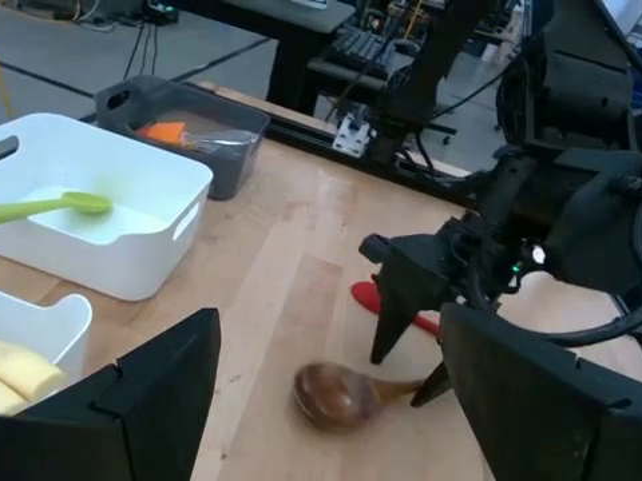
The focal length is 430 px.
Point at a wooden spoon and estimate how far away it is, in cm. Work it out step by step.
Position in the image: (341, 398)
Opposite edges: (349, 430), (360, 374)
Span in the image = √((360 − 349)² + (430 − 374)²) = 57 px
Physical span ≈ 4.3 cm
Depth = focal length × physical span / span in the image = 430 × 4.3 / 57 = 32.4 cm
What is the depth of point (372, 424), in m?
0.333
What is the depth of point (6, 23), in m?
3.570
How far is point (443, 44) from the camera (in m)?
0.559
